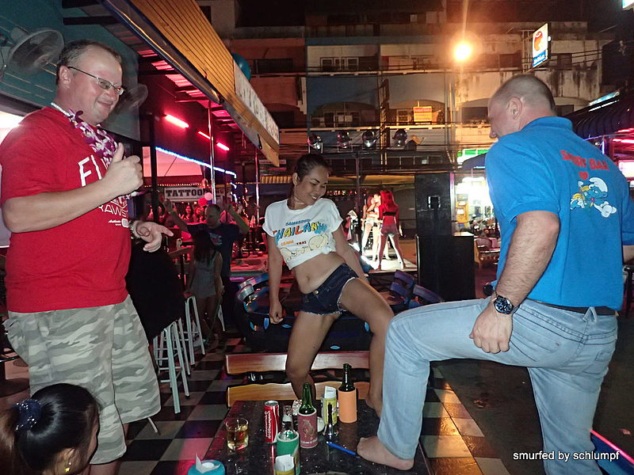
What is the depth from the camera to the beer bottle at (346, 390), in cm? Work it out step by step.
Edge pixels: (346, 363), (348, 423)
True size parallel to the image plane ~ 25.9 cm
Size in the image = sqrt((348 - 346)**2 + (423 - 363)**2) = 60 px
Focal length ~ 460 px
Distance from the camera = focal length * true size / size in the image = 460 * 25.9 / 60 = 198.6 cm
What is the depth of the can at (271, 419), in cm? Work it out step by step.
Edge pixels: (271, 400), (271, 443)
True size parallel to the image plane ~ 17.0 cm
Size in the image = 443 - 400 = 43 px
Distance from the camera = focal length * true size / size in the image = 460 * 17.0 / 43 = 181.9 cm
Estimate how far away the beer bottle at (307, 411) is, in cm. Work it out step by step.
Edge pixels: (307, 382), (307, 448)
True size parallel to the image plane ~ 25.6 cm
Size in the image = 448 - 382 = 66 px
Distance from the camera = focal length * true size / size in the image = 460 * 25.6 / 66 = 178.4 cm
